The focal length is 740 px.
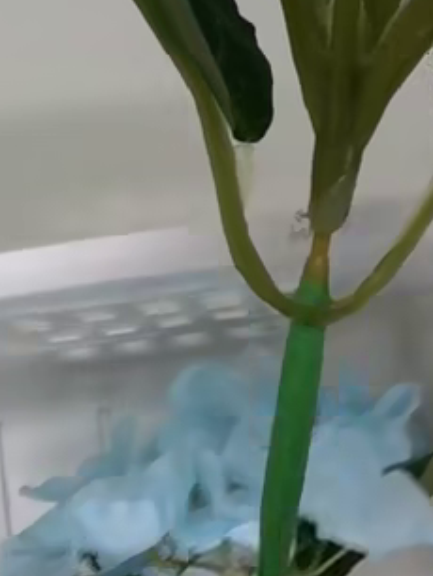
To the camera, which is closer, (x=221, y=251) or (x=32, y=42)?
(x=221, y=251)

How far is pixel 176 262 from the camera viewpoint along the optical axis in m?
0.243

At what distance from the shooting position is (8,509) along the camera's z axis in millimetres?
349

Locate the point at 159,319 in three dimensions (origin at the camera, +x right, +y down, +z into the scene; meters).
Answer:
(-0.023, 0.013, 0.305)

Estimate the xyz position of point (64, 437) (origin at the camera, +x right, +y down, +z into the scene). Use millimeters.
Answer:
(-70, 70, 350)

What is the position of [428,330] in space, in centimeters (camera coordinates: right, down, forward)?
(10.1, 2.0, 34.5)

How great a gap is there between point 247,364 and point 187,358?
0.028 m

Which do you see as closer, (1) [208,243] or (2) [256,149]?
(1) [208,243]

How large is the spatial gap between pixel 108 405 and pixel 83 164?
4.65 inches

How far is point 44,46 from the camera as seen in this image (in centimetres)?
37.6

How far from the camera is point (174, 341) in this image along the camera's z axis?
0.339 metres

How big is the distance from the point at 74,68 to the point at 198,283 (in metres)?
0.179

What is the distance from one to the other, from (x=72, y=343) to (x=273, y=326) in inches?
3.56

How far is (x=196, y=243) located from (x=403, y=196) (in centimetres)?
15.0

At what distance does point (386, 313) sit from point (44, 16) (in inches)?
8.89

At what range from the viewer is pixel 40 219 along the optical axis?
368mm

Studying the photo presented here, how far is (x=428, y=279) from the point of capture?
32.5 cm

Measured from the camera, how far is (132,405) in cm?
34.9

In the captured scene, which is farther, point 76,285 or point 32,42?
point 32,42

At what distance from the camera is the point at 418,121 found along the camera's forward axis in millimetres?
357

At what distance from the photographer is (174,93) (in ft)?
1.209
